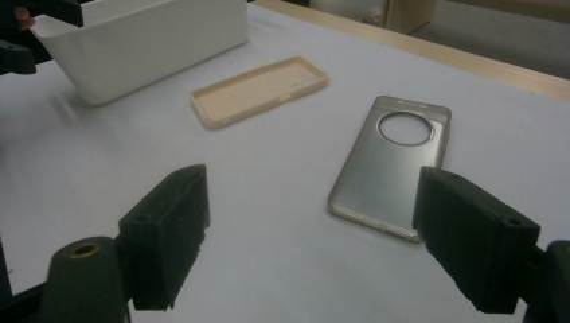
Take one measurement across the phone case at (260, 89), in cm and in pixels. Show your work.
Real size ≈ 17.0 cm
Edge pixels: (196, 113), (319, 68)
Size in pixels = √((319 - 196)² + (113 - 68)²) = 131 px
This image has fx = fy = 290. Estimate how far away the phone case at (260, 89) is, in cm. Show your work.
Distance from the camera = focal length · real size / size in pixels = 290 · 17.0 / 131 = 37.6 cm
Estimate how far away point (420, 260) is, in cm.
20.7
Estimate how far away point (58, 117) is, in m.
0.372
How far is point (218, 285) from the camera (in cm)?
20.7
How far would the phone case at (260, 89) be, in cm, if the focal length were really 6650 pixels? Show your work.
Distance from the camera = focal length · real size / size in pixels = 6650 · 17.0 / 131 = 863.0 cm
